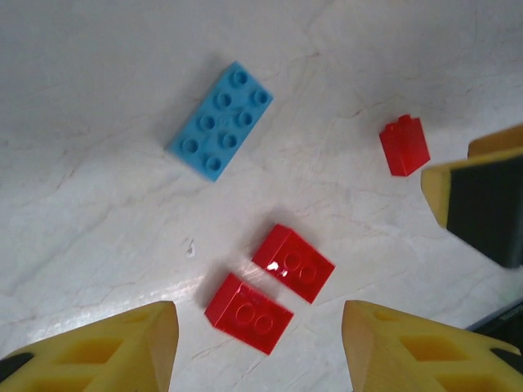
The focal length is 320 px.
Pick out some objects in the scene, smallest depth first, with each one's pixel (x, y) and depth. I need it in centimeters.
- blue toy brick: [208, 140]; 17.8 cm
- red toy brick: [237, 309]; 19.6 cm
- red toy brick: [283, 254]; 20.6 cm
- red toy brick: [403, 141]; 25.0 cm

